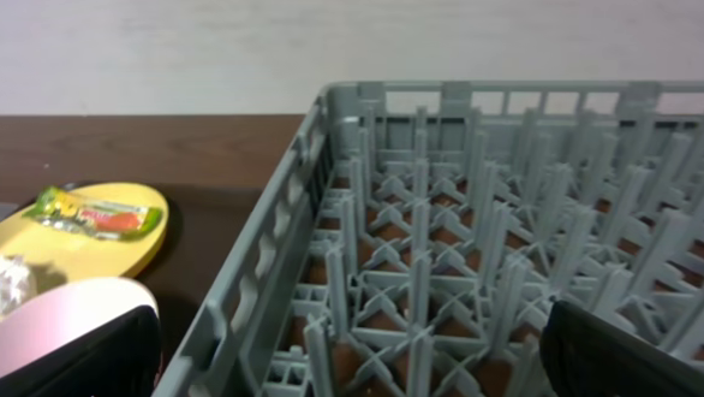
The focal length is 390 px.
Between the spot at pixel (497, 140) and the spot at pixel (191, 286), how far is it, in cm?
35.7cm

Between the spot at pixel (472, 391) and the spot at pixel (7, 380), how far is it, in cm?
23.9cm

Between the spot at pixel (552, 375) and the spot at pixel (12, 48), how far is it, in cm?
83.9cm

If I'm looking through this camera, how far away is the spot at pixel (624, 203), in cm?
30.9cm

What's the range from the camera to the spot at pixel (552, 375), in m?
0.094m

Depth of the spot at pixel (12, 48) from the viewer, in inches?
24.1in

